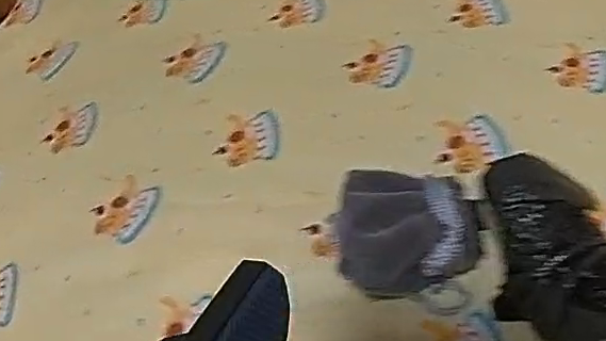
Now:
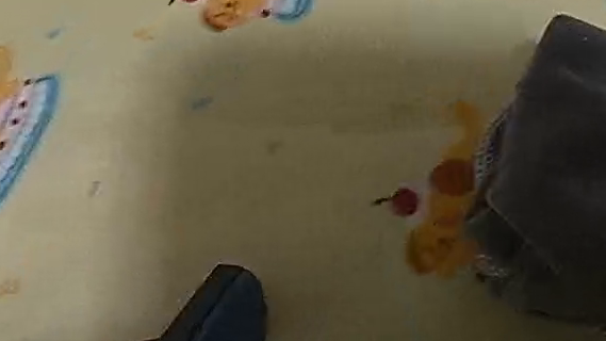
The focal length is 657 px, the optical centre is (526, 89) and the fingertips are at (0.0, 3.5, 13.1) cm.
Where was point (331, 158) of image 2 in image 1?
[288, 215]
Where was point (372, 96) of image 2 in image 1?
[304, 189]
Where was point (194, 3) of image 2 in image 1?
[224, 155]
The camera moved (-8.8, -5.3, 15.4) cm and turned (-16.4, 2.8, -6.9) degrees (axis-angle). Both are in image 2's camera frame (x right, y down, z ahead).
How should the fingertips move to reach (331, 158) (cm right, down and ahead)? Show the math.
In image 1: (288, 215)
Lens distortion: large, but it has little effect on this depth
With the camera's turn undone = (288, 215) rotated by (16.4, -2.8, 6.9) degrees = (251, -6)
Shift in y = -6 - 158 = -164 px
Pixels from centre = -6 - 89 = -95 px
Depth = (focal length × move down - pixels from centre × move ahead) / shift = (657 × (-5.3) - (-95) × 15.4) / (-164) = (-3482.1 - (-1463)) / (-164) = -2019.1 / (-164) = 12.3 cm
Right of the camera = (x - centre x) × depth / focal length = (331 - 526) × 12.3 / 657 = -3.7 cm
Down from the camera = (y - centre y) × depth / focal length = (158 - 89) × 12.3 / 657 = 1.3 cm
From the fingertips = (right, down, depth) - fingertips = (-3.7, 1.3, 12.3) - (0.0, 3.5, 13.1) = (-3.7, -2.2, -0.8) cm
Between the fingers? no
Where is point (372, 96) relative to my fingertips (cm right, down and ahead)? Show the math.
In image 1: (304, 189)
Lens distortion: small
With the camera's turn undone = (304, 189) rotated by (16.4, -2.8, 6.9) degrees = (267, -30)
Shift in y = -30 - 96 = -126 px
Pixels from centre = -30 - 89 = -119 px
Depth = (focal length × move down - pixels from centre × move ahead) / shift = (657 × (-5.3) - (-119) × 15.4) / (-126) = (-3482.1 - (-1832.6)) / (-126) = -1649.5 / (-126) = 13.1 cm
Right of the camera = (x - centre x) × depth / focal length = (372 - 526) × 13.1 / 657 = -3.1 cm
Down from the camera = (y - centre y) × depth / focal length = (96 - 89) × 13.1 / 657 = 0.1 cm
From the fingertips = (right, down, depth) - fingertips = (-3.1, 0.1, 13.1) - (0.0, 3.5, 13.1) = (-3.1, -3.4, 0.0) cm
Between the fingers? no
